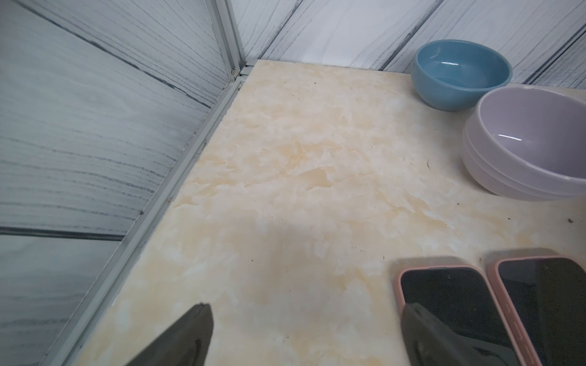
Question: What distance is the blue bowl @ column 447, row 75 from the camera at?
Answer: 12.3 in

